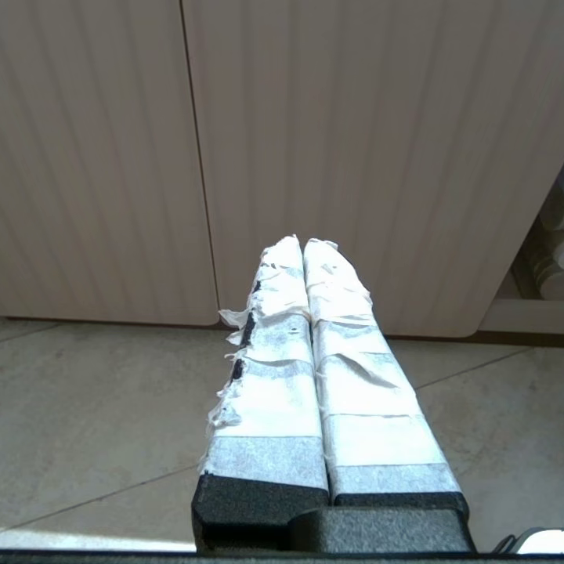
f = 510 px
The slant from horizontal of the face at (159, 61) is 89 deg.
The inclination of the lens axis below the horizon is 48 deg.
